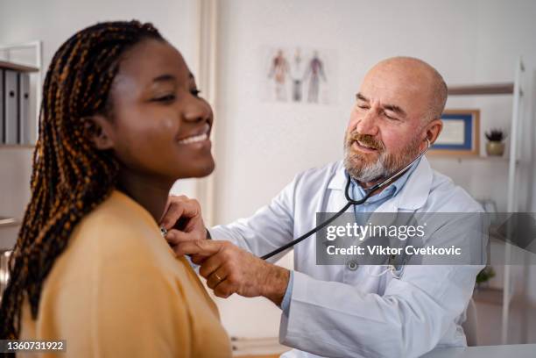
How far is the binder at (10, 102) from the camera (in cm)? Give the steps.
Edges: (11, 70), (10, 144)
True size ≈ 34.1 cm
Size in pixels = √((11 - 10)² + (144 - 70)²) = 74 px
Focal length ≈ 470 px
Distance = focal length × true size / size in pixels = 470 × 34.1 / 74 = 216.6 cm
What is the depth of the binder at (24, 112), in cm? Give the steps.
Edges: (24, 72), (24, 144)
True size ≈ 34.0 cm
Size in pixels = 144 - 72 = 72 px
Distance = focal length × true size / size in pixels = 470 × 34.0 / 72 = 221.9 cm
